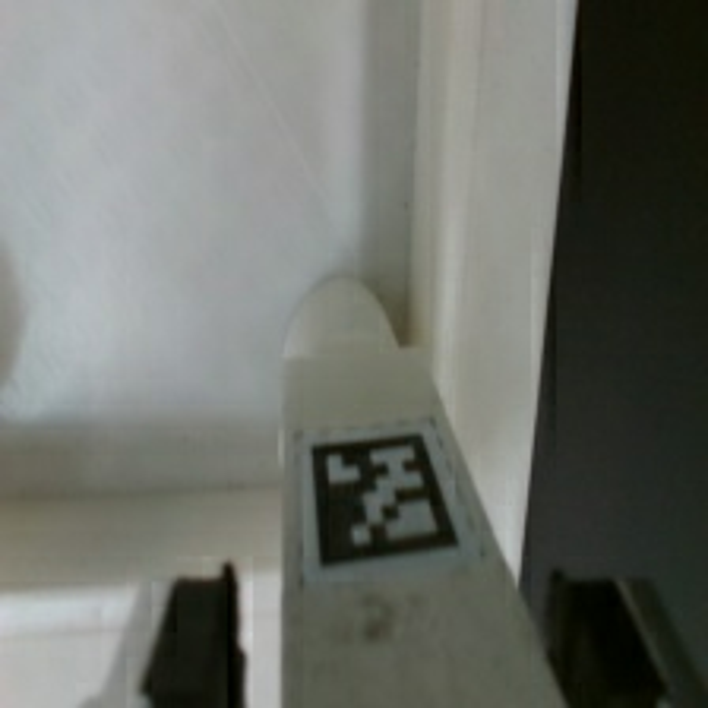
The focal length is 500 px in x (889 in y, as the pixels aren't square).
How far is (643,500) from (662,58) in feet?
0.263

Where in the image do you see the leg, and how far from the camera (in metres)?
[380, 475], 0.082 metres

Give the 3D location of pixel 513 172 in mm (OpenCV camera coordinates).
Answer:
(34, -22, 111)

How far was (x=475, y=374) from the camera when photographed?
0.119 m

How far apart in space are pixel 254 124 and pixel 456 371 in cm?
6.2

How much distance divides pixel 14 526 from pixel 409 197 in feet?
0.386

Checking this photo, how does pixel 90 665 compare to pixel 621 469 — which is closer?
pixel 90 665

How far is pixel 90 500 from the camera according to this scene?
141mm

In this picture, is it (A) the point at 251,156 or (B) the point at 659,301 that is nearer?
(A) the point at 251,156

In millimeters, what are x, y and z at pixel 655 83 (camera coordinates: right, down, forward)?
(84, -42, 141)

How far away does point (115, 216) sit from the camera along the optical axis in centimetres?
12.8

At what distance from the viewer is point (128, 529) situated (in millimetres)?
133

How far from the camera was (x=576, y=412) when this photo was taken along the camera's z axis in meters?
0.158

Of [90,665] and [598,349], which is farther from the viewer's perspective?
[598,349]

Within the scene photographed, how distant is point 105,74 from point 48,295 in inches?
1.42

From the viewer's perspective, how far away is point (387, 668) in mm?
60

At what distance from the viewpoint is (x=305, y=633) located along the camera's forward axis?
0.064 meters

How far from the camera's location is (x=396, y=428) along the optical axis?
0.295 feet
